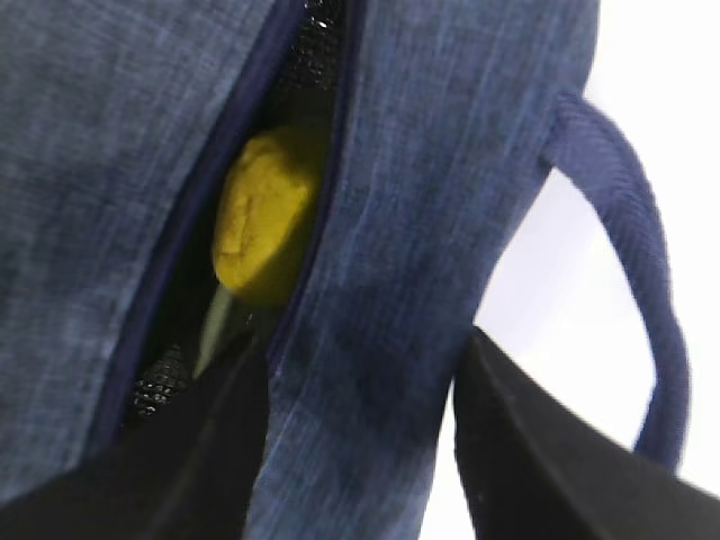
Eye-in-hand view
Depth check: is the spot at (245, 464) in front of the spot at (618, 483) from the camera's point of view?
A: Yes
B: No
B
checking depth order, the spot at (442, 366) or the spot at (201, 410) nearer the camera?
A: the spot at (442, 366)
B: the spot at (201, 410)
B
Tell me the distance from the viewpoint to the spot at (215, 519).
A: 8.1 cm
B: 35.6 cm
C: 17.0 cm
A
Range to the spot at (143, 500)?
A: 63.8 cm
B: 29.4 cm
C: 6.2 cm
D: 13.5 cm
C
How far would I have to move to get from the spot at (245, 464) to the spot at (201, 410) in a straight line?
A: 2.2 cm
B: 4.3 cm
A
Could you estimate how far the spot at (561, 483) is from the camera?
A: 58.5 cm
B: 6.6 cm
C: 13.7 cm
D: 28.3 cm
B
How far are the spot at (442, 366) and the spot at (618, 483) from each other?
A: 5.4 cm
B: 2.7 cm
A
